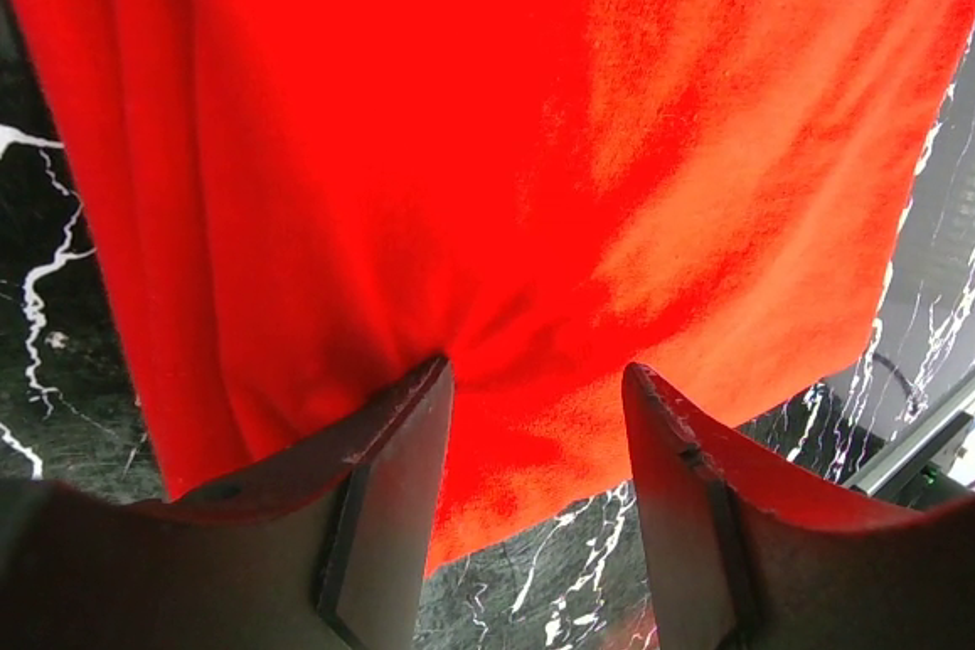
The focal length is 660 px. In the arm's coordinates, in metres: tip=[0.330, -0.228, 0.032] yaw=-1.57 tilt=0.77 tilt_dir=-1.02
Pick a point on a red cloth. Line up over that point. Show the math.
Red cloth: pixel (548, 137)
Where the gripper would land: (509, 363)
Offset right in the picture ≈ 0.009 m
Offset up in the picture ≈ 0.053 m
Picture right, in the arm's axes = (cos(yaw), sin(yaw)) = (cos(-1.57), sin(-1.57)) = (0.001, -1.000)
Picture up, in the arm's axes = (-sin(yaw), cos(yaw)) = (1.000, 0.001)
Move = offset right × picture right + offset up × picture up = 0.009 × (0.001, -1.000) + 0.053 × (1.000, 0.001) = (0.053, -0.009) m
Target = tip + move = (0.330, -0.228) + (0.053, -0.009) = (0.383, -0.237) m
Length of the move = √(0.053² + (-0.009)²) = 0.054 m
Lined up before moving (within 0.02 m)? 0.054 ≥ 0.02, so no
